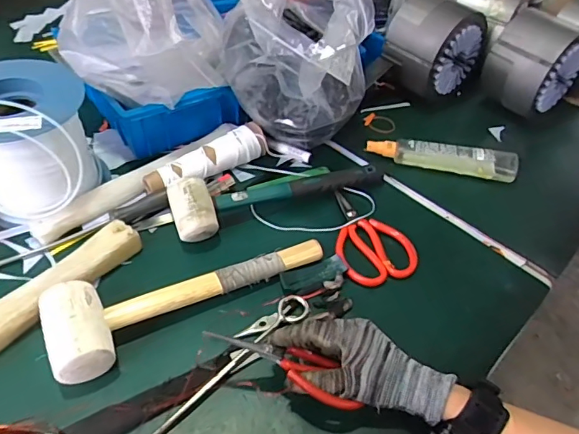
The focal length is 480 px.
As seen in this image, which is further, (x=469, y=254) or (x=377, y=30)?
(x=377, y=30)

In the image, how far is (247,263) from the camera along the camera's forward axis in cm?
53.8

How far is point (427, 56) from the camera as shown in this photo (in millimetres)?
736

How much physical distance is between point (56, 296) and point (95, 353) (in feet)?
0.224

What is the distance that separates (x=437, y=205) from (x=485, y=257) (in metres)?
0.106

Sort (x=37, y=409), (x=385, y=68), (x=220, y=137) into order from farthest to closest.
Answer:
1. (x=385, y=68)
2. (x=220, y=137)
3. (x=37, y=409)

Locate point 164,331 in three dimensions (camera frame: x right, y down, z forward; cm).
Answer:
(-12.8, 11.8, 50.7)

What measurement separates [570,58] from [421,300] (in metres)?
0.479

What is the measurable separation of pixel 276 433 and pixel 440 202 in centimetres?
38.0

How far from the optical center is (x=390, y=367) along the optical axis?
43.2 centimetres

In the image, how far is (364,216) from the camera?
613mm

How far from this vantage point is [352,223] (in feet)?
1.993

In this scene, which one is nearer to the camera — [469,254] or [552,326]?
[469,254]

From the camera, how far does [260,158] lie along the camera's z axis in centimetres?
69.4

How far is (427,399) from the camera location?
16.53 inches

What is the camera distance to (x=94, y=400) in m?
0.454

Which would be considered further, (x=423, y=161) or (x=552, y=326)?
(x=552, y=326)

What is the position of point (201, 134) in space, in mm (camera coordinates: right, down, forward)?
(-127, -119, 710)

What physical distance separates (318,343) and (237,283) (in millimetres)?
129

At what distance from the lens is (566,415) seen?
115.1cm

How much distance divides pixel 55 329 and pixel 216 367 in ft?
0.488

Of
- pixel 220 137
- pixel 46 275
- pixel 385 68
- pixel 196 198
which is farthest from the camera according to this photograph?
pixel 385 68

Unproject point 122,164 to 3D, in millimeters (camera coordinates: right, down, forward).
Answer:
(-233, -73, 692)
